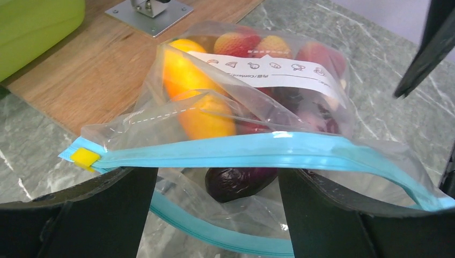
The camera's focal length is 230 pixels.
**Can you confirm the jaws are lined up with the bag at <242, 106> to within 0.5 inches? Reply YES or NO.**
NO

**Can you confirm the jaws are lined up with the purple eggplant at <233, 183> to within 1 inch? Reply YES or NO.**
NO

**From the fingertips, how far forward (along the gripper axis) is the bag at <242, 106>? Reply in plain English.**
In the gripper's forward direction, the gap from the tips to the bag at <242, 106> measures 1.0 inches.

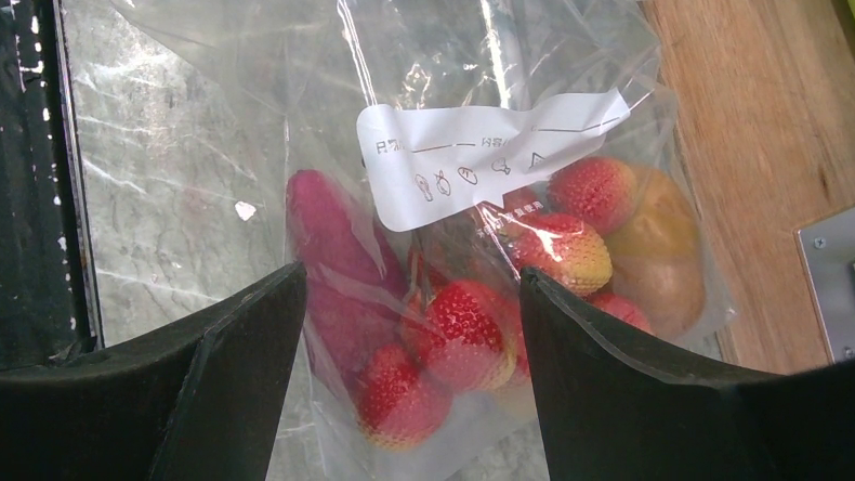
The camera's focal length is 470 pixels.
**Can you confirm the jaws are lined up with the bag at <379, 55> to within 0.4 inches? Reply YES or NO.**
NO

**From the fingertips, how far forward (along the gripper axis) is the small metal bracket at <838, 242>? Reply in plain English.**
In the gripper's forward direction, the gap from the tips to the small metal bracket at <838, 242> measures 3.9 inches.

